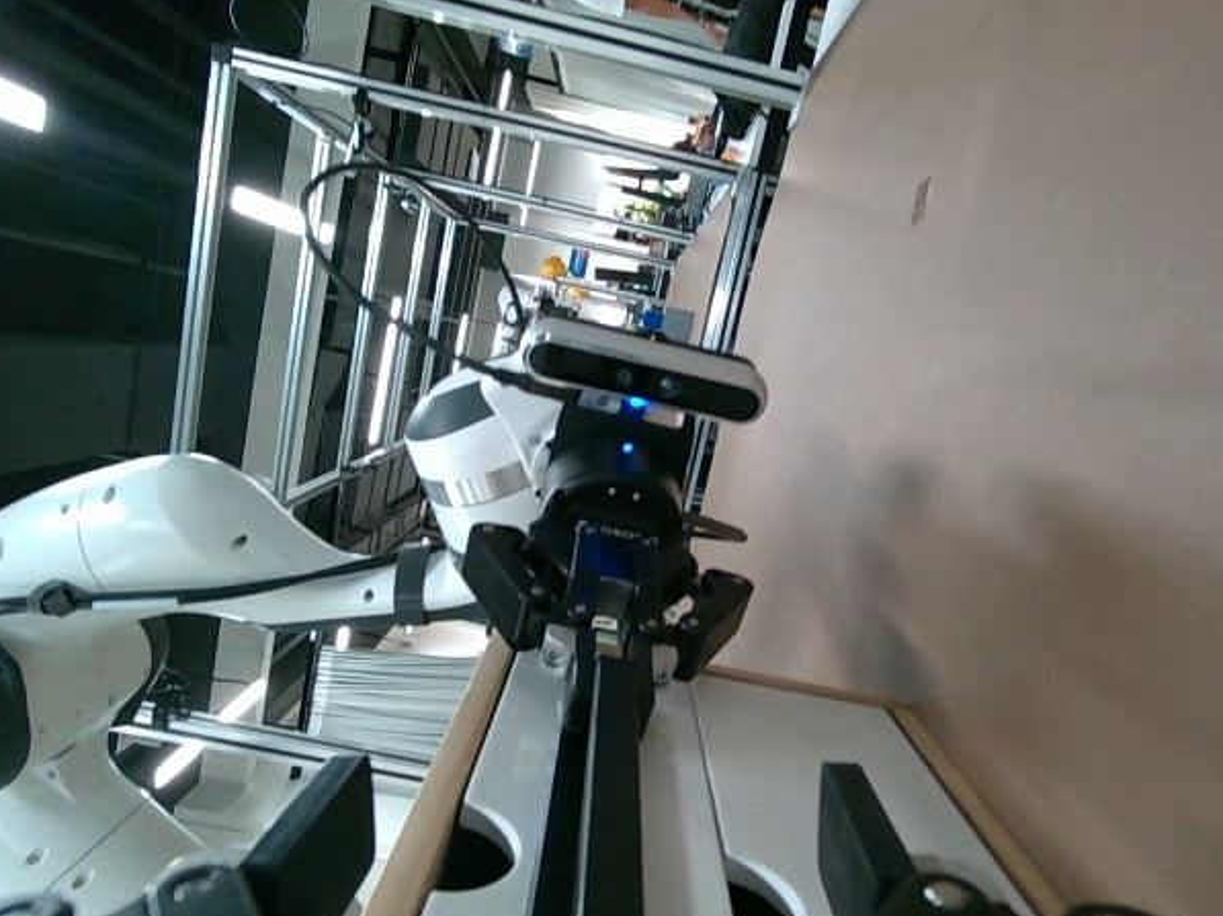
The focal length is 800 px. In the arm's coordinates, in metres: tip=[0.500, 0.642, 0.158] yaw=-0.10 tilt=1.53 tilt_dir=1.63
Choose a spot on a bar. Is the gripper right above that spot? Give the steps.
Bar: pixel (609, 818)
Spot straight below the gripper: right of the picture
Offset right in the picture ≈ -0.019 m
Offset up in the picture ≈ 0.013 m
Picture right, in the arm's axes = (cos(yaw), sin(yaw)) = (cos(-0.10), sin(-0.10)) = (0.995, -0.100)
Picture up, in the arm's axes = (-sin(yaw), cos(yaw)) = (0.100, 0.995)
Move = offset right * picture right + offset up * picture up = -0.019 * (0.995, -0.100) + 0.013 * (0.100, 0.995) = (-0.018, 0.015) m
Target = tip + move = (0.500, 0.642) + (-0.018, 0.015) = (0.482, 0.657) m
Length of the move = sqrt((-0.018)^2 + 0.015^2) = 0.023 m
Lined up (within 0.02 m)? 0.023 >= 0.02, so no
